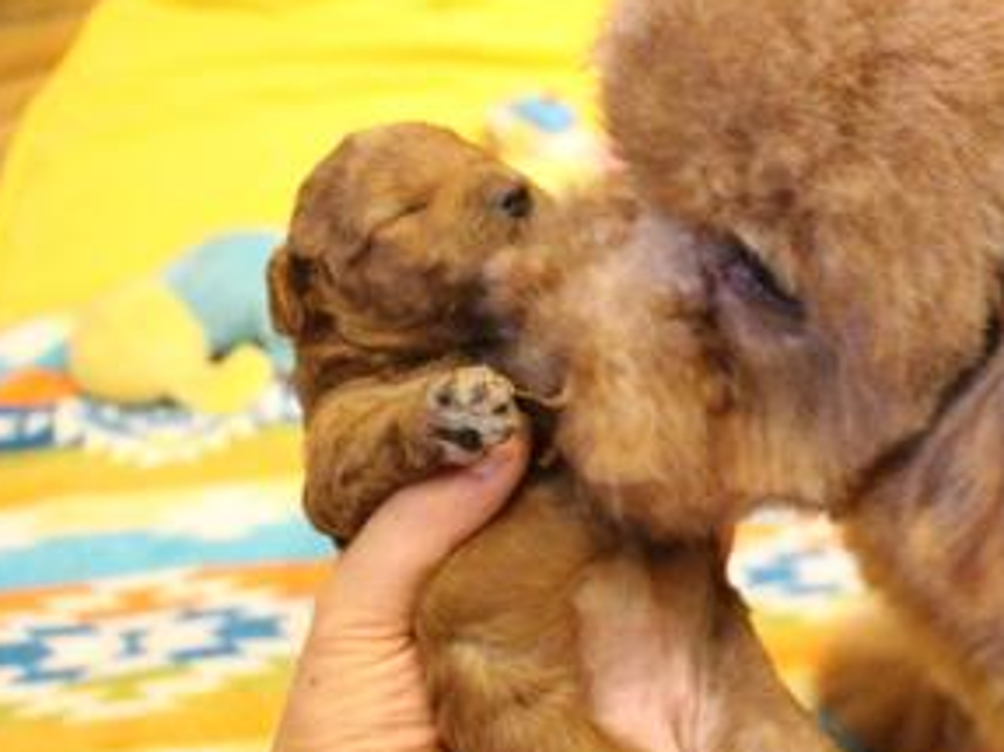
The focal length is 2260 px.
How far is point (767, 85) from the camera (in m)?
0.512
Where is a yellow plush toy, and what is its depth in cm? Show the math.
Position in the image: (187, 334)
Endpoints: (71, 376), (264, 299)
Span in the image = √((264 - 71)² + (376 - 299)²) = 208 px
Real span ≈ 8.0 cm
Depth = focal length · real span / span in the image = 2260 · 8.0 / 208 = 86.9 cm
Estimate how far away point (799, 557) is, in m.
0.860
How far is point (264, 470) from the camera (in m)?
0.853
